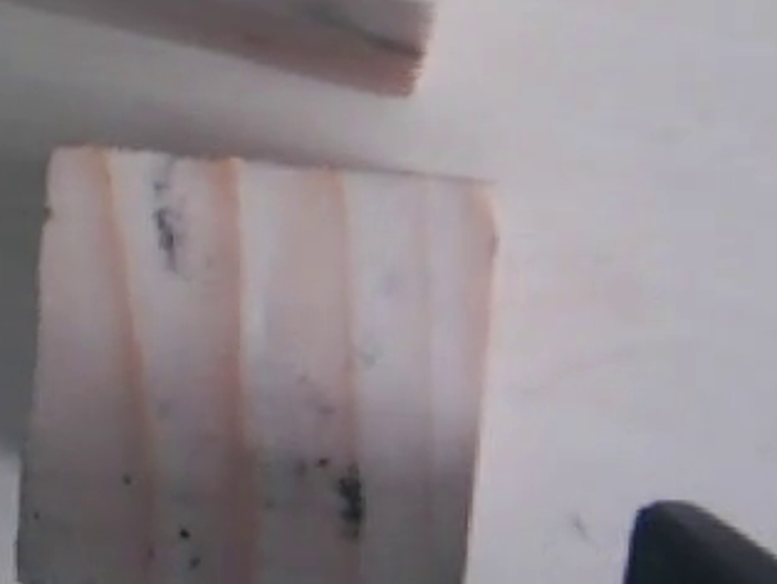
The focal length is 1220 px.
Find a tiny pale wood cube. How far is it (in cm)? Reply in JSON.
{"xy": [253, 446], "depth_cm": 13.2}
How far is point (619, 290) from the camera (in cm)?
17.5
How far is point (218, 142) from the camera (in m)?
0.181
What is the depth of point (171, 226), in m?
0.132
